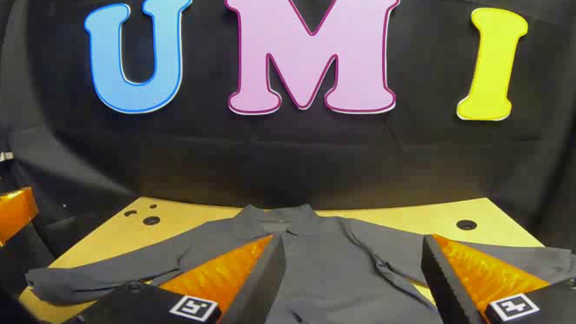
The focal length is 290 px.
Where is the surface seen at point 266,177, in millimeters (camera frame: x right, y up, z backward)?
(-55, -44, -701)

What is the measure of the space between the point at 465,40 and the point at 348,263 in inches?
24.45

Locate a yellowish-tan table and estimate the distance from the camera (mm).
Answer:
(173, 213), 736 mm

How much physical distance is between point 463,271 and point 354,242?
537mm

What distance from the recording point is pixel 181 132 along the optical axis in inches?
25.72

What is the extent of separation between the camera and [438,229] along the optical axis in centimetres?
61.8

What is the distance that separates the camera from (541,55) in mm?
460

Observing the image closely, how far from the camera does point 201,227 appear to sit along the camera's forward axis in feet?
2.103

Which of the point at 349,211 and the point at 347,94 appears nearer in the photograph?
the point at 347,94

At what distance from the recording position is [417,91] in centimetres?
55.3

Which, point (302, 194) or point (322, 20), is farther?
point (302, 194)

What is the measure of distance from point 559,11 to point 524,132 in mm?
447

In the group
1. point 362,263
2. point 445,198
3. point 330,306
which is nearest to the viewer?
point 330,306

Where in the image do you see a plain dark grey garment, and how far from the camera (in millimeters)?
(330, 296), 432 millimeters

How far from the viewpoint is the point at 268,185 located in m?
0.715

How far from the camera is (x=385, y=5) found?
1.519 feet

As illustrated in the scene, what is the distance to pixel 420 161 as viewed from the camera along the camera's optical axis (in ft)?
2.115

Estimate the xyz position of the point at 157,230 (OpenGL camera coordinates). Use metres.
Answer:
(-0.343, -0.206, -0.645)

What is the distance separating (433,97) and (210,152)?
22.02 inches
